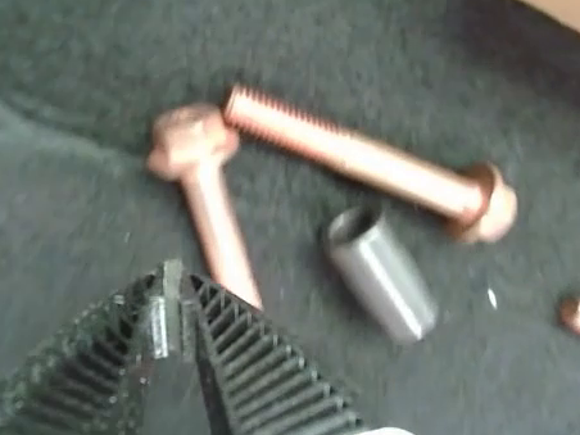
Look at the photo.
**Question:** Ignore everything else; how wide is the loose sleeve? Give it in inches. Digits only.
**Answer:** 0.6

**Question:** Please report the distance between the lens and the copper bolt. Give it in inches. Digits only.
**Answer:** 4.8

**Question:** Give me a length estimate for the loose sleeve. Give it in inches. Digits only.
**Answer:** 1.4

